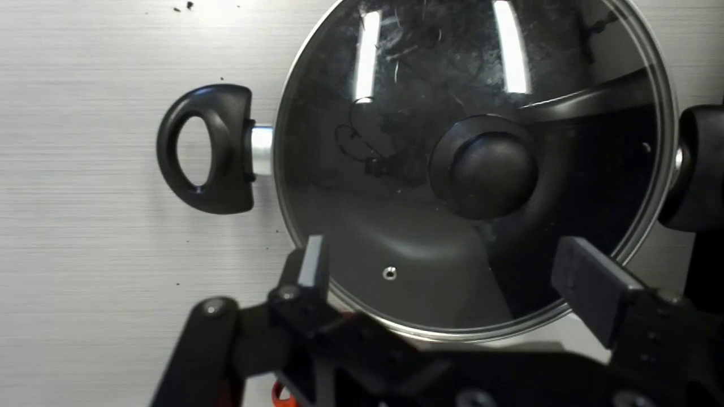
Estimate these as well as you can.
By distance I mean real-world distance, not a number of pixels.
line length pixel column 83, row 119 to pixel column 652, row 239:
527 millimeters
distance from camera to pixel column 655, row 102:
252 millimeters
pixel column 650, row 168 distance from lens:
265 millimeters
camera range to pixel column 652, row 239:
392 millimeters
